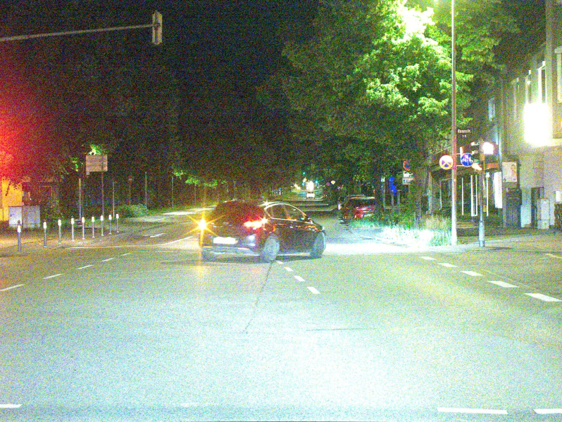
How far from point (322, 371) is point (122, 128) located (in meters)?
58.0

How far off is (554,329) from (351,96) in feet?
94.5

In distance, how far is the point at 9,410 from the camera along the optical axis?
333 inches

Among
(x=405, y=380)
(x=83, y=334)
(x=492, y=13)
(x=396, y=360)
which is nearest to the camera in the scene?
(x=405, y=380)

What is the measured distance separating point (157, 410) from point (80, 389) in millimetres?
1049

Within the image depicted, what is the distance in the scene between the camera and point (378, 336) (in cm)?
1297

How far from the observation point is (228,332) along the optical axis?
43.4ft

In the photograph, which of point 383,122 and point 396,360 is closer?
point 396,360

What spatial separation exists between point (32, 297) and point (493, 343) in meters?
7.65

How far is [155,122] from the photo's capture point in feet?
224

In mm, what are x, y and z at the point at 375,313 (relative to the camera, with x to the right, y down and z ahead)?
(1221, 1323, 15615)

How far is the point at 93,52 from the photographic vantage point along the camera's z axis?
58.4 meters

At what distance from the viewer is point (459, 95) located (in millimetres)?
39675

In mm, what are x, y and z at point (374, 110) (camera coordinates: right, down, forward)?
(3130, -3305, 40080)

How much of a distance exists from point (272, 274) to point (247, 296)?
5406 millimetres

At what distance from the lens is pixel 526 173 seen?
5135 centimetres

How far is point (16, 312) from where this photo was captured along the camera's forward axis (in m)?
15.2

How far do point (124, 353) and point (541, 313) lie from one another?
662 cm

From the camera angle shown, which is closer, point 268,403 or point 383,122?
point 268,403

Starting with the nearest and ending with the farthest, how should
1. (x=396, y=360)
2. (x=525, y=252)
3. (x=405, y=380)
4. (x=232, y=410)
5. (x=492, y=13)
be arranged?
1. (x=232, y=410)
2. (x=405, y=380)
3. (x=396, y=360)
4. (x=525, y=252)
5. (x=492, y=13)

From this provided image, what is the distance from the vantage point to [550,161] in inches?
2012

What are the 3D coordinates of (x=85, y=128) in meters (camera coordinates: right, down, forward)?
(-9.67, -4.03, 59.54)
